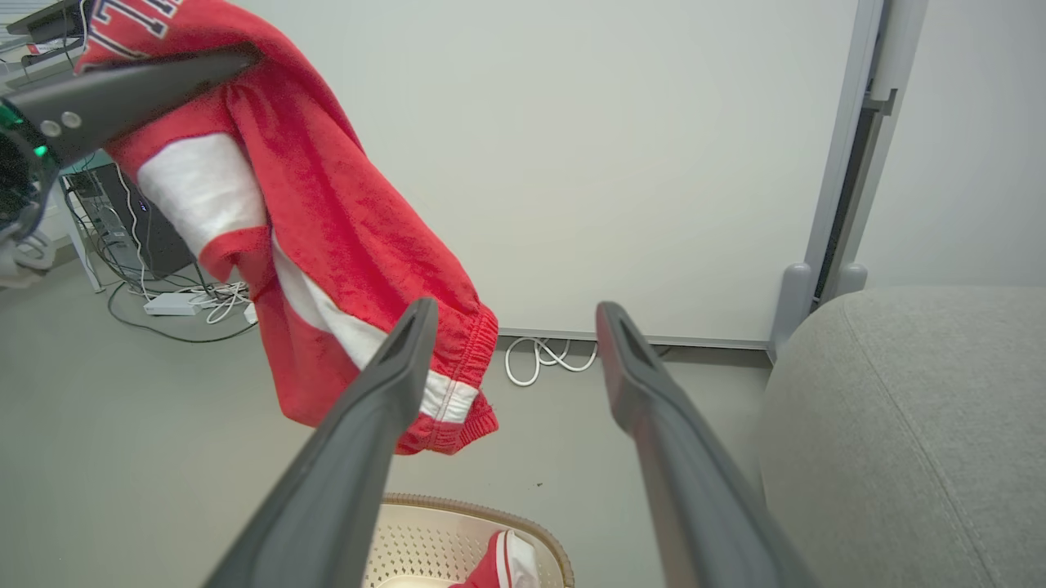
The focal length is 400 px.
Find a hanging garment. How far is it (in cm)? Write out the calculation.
Location: (327, 246)
Opposite edges: (210, 273), (372, 164)
Size in pixels = sqrt((372 - 210)^2 + (273 - 164)^2) = 195 px
Real size ≈ 7.0 cm
Depth = focal length * real size / size in pixels = 400 * 7.0 / 195 = 14.4 cm
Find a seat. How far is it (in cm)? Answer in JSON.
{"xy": [915, 408], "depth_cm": 26.0}
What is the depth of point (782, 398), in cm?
41.3
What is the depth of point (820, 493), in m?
0.305
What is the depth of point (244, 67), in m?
0.137
